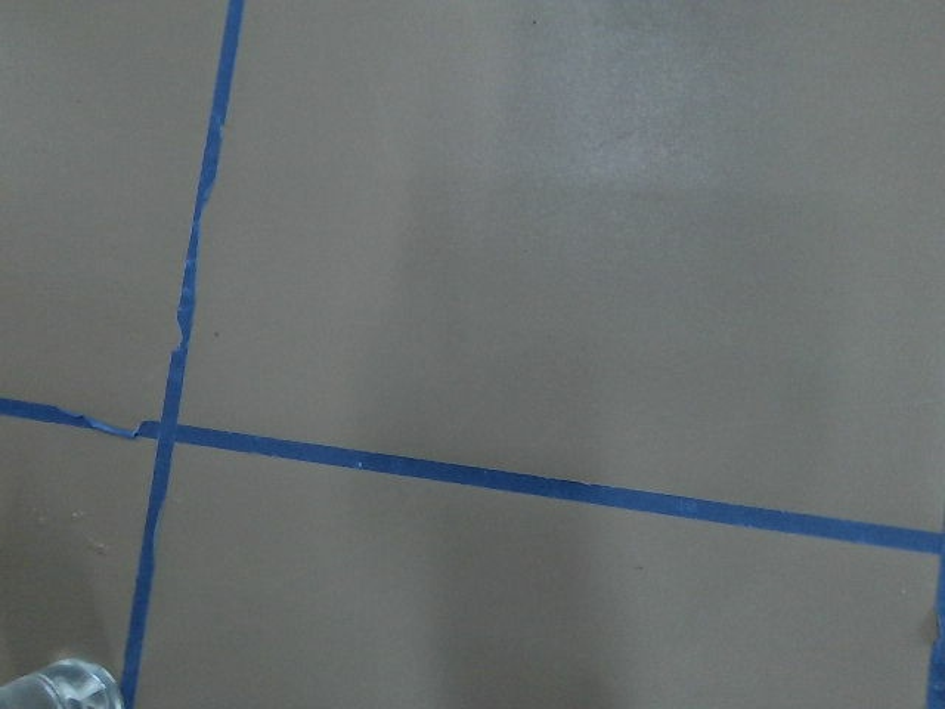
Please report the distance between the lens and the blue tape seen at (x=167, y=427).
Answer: Approx. 383 mm.
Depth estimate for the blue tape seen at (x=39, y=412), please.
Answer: Approx. 396 mm.
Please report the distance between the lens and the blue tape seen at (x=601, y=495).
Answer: Approx. 343 mm.
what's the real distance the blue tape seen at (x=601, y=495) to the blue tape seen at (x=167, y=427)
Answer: Approx. 241 mm.
